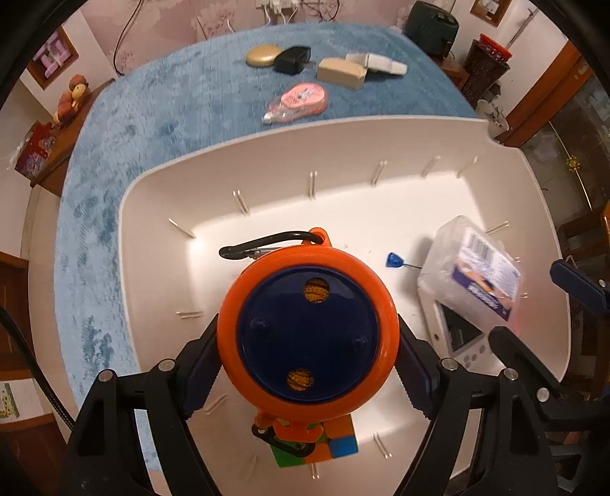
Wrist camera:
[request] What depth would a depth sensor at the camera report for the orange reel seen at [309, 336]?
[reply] about 3.2 inches
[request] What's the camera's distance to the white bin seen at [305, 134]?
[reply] about 4.9 inches
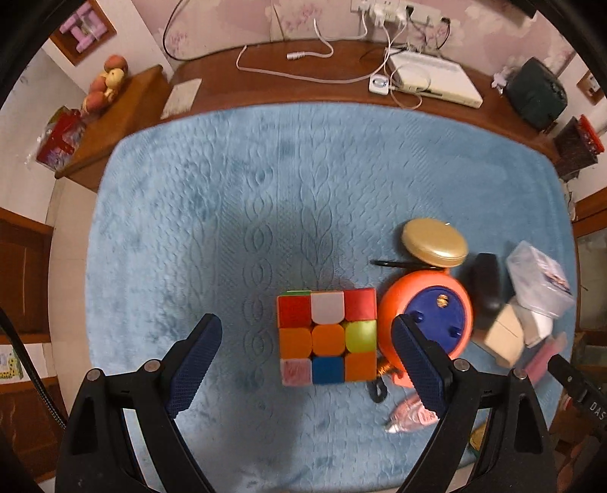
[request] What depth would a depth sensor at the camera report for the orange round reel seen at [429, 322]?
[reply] about 5.3 inches
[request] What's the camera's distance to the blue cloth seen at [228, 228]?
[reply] about 7.3 inches
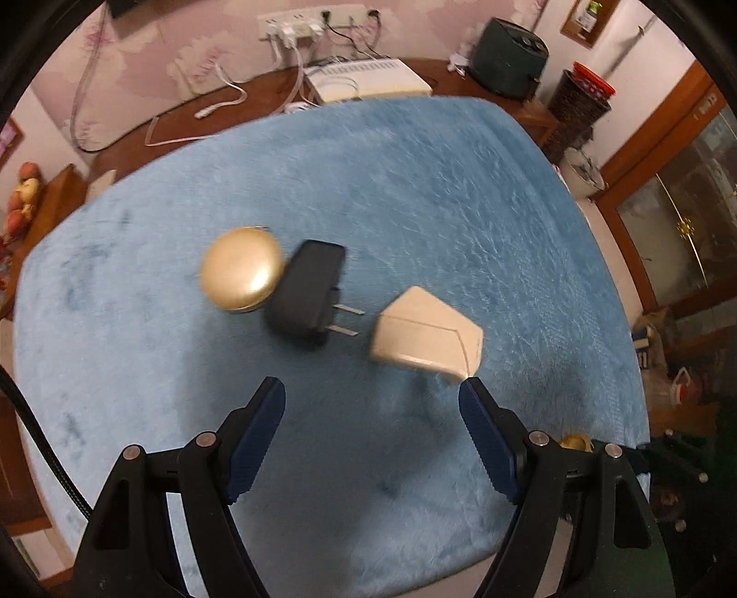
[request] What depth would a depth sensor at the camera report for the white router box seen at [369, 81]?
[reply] about 23.4 inches
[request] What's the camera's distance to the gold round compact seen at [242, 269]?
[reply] about 6.0 inches
